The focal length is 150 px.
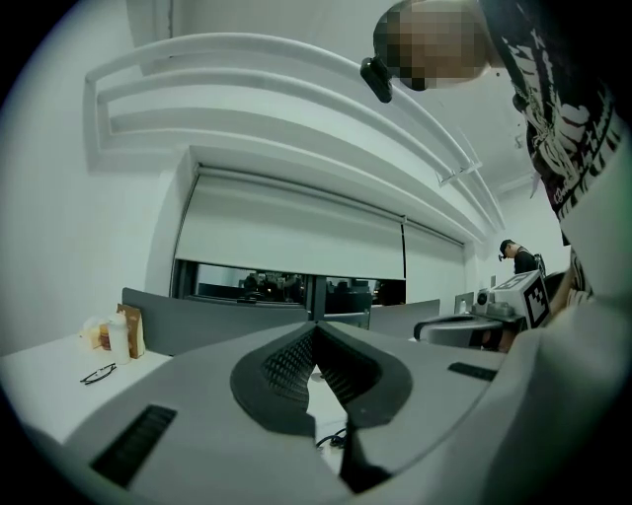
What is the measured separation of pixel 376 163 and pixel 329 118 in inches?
18.26

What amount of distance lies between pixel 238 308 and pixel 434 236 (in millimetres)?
2147

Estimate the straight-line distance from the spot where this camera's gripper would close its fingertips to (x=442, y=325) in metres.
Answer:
0.129

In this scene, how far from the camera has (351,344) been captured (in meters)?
0.074

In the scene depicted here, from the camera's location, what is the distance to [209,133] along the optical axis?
0.643 metres

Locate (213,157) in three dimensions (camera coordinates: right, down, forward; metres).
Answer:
(-0.609, -0.565, 0.714)

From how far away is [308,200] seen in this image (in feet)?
3.362

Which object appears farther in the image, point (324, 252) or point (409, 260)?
point (409, 260)

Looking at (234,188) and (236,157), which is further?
(234,188)

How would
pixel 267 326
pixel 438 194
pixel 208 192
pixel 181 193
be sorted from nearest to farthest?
pixel 267 326 → pixel 181 193 → pixel 208 192 → pixel 438 194

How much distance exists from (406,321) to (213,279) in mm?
1292

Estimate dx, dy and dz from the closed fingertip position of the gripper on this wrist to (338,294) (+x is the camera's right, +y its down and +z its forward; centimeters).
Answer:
(18.9, 31.5, 109.9)

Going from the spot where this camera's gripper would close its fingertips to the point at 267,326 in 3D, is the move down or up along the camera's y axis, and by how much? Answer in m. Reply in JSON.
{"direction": "down", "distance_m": 0.244}

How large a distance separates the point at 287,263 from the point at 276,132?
82.2 centimetres

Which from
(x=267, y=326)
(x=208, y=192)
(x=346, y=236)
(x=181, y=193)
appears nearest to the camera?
(x=267, y=326)

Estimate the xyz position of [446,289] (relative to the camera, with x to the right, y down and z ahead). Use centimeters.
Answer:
(172.0, 51.0, 153.6)

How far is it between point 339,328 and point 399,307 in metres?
0.892

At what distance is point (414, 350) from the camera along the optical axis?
0.057m

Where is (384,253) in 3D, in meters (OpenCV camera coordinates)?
(0.596, 0.030, 1.201)

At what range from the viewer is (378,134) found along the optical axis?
2.820ft

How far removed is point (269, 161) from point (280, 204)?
281 mm

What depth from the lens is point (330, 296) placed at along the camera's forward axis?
48.11 inches

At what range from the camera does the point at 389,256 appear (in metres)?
1.218

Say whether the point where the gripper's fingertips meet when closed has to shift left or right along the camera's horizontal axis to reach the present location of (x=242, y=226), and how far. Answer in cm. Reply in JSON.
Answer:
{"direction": "left", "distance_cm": 43.9}

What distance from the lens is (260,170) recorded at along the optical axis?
2.808 feet

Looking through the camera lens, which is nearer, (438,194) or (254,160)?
(254,160)

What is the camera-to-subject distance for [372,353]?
0.062m
